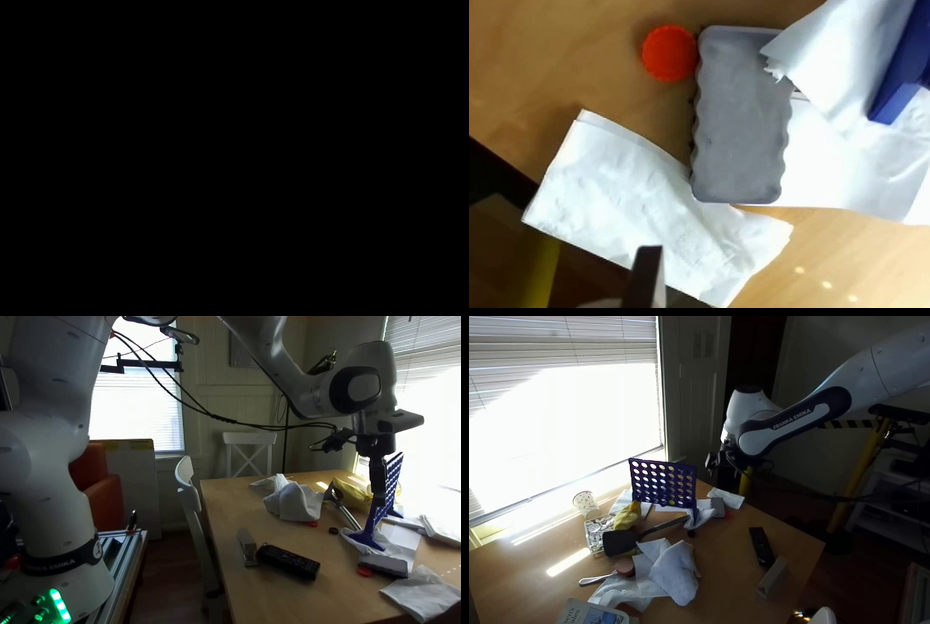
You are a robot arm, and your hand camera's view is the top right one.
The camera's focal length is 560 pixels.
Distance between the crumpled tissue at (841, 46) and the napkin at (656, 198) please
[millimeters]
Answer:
The direct distance between the crumpled tissue at (841, 46) and the napkin at (656, 198) works out to 150 mm.
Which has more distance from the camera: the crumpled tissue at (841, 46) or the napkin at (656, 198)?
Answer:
Between the napkin at (656, 198) and the crumpled tissue at (841, 46), the object deeper in the scene is the napkin.
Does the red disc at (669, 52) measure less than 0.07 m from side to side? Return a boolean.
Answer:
True
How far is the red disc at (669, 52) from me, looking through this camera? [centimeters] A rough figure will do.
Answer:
The red disc at (669, 52) has a depth from the camera of 32 cm.
